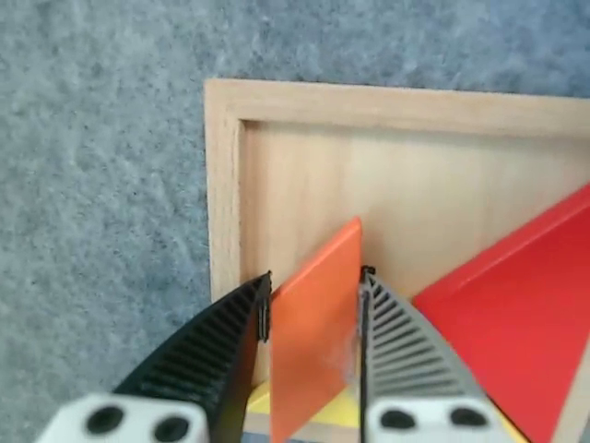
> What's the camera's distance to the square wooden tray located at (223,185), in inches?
4.7 in
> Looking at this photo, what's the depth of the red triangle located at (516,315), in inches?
4.6 in
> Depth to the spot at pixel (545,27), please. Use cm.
10.1 cm
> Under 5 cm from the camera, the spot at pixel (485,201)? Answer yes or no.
No
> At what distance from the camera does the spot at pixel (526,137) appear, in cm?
10.8 cm
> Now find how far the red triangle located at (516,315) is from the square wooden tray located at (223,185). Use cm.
9.1 cm
